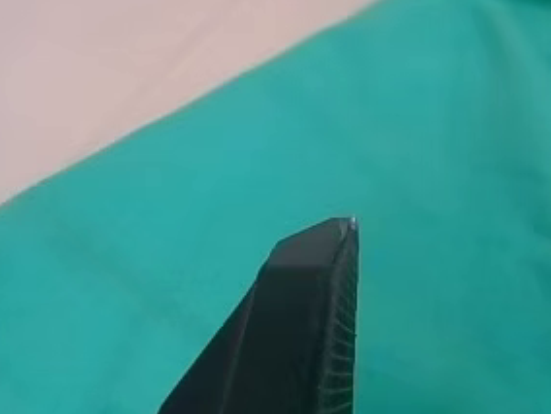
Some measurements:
1. Find the depth of the point at x=218, y=39. In millimetres, please. Number only.
328
2. Find the depth of the point at x=20, y=271. In millimetres, please. Number only.
249
3. Find the depth of the point at x=177, y=325. In millimetres, please. Number only.
227
4. Find the depth of the point at x=132, y=129. In millimetres, please. Number only.
297
5. Find the depth of the point at x=59, y=191. In millimetres, please. Number only.
271
6. Find the depth of the point at x=154, y=119. In millimetres, please. Number only.
299
7. i need the depth for the point at x=259, y=47
In millimetres, please. Number only.
321
